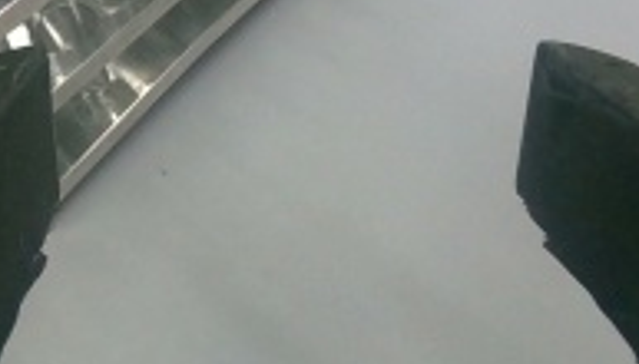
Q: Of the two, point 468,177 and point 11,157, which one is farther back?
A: Farther: point 468,177
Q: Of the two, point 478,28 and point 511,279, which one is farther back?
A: Farther: point 478,28
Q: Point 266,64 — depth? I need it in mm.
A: It's about 233 mm away.
